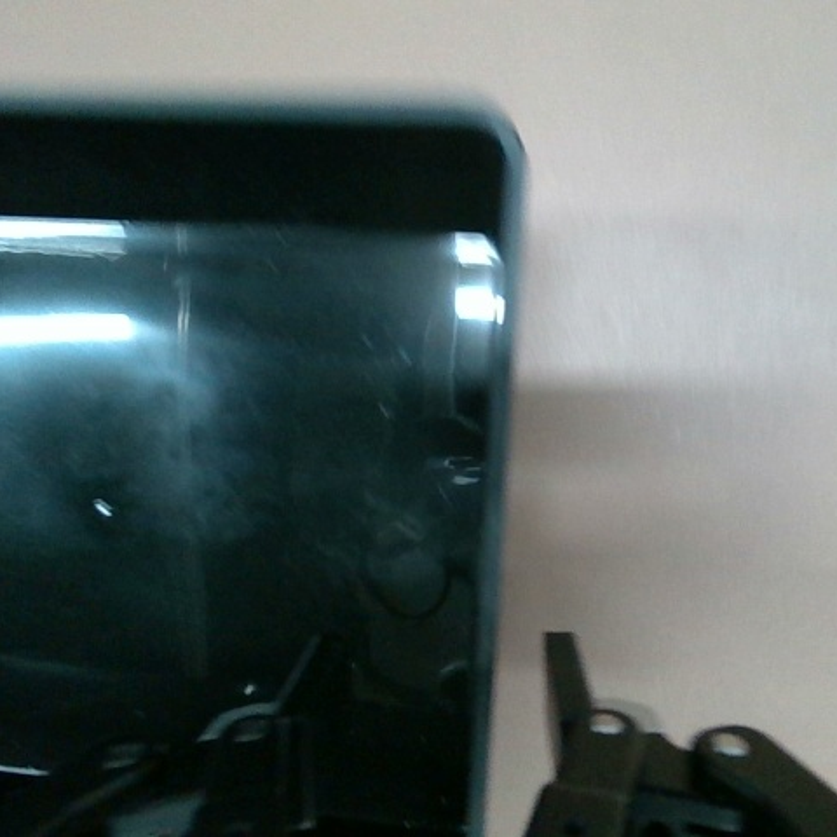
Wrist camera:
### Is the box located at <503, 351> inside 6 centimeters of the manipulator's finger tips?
No.

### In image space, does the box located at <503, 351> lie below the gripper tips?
No.

